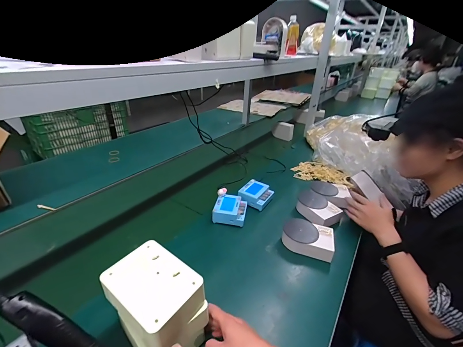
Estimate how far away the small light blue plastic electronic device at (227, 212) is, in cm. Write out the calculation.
Edges: (213, 207), (245, 212)
Physical size ≈ 10.7 cm
Size in pixels = √((245 - 213)² + (212 - 207)²) = 32 px
Focal length ≈ 230 px
Depth = focal length × physical size / size in pixels = 230 × 10.7 / 32 = 76.9 cm
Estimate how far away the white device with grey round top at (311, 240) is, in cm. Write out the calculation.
Edges: (282, 231), (334, 246)
Physical size ≈ 15.6 cm
Size in pixels = √((334 - 282)² + (246 - 231)²) = 54 px
Depth = focal length × physical size / size in pixels = 230 × 15.6 / 54 = 66.4 cm
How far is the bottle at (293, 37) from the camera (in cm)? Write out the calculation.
Edges: (295, 14), (291, 55)
Physical size ≈ 22.5 cm
Size in pixels = √((295 - 291)² + (55 - 14)²) = 41 px
Depth = focal length × physical size / size in pixels = 230 × 22.5 / 41 = 126.2 cm
